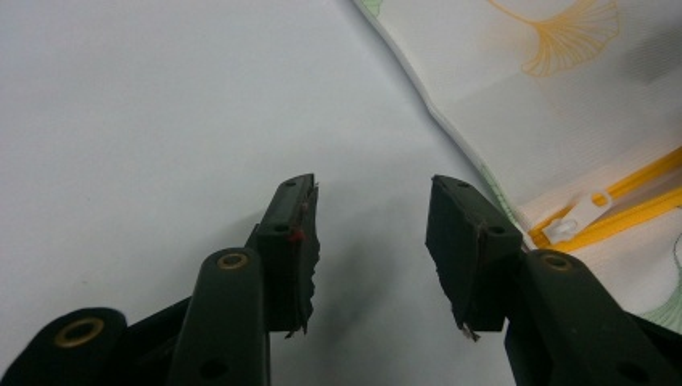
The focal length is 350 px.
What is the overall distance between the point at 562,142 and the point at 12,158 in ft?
0.766

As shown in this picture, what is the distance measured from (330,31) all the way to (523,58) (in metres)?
0.097

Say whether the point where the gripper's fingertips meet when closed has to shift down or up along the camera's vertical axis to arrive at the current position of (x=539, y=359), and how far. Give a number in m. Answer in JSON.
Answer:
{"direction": "down", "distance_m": 0.022}

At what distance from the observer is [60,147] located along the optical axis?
145 millimetres

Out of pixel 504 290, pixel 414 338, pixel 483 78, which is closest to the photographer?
pixel 504 290

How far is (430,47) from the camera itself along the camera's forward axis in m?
0.172

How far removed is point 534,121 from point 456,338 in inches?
4.07

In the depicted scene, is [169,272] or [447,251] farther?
[169,272]

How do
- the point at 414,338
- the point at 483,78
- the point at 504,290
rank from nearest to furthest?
the point at 504,290 → the point at 414,338 → the point at 483,78

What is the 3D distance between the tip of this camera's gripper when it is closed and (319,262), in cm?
3.1

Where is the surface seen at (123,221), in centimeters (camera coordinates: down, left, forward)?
(1.1, 8.4, 13.4)

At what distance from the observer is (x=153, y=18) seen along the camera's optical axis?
17.6 cm

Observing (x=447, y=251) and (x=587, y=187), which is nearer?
(x=447, y=251)

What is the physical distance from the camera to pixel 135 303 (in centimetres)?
12.2

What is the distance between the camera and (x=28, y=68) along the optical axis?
160mm

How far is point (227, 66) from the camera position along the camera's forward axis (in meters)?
0.165

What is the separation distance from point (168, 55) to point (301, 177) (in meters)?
0.115

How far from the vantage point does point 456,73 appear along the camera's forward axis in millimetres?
167

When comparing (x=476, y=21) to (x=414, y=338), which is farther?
(x=476, y=21)

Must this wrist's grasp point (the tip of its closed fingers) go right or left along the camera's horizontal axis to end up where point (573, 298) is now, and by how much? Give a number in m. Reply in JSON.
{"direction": "right", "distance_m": 0.030}

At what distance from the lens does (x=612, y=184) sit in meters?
0.147

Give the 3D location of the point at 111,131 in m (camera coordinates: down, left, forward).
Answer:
(-0.027, 0.099, 0.149)

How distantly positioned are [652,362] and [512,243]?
0.092 feet

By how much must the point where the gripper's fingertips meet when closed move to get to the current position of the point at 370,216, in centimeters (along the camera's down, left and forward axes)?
(0.2, -0.2, 2.4)

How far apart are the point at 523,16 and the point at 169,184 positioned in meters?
0.193

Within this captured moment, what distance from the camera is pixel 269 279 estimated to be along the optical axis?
75 millimetres

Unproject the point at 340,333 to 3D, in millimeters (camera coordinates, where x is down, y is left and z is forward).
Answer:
(49, 0, 121)
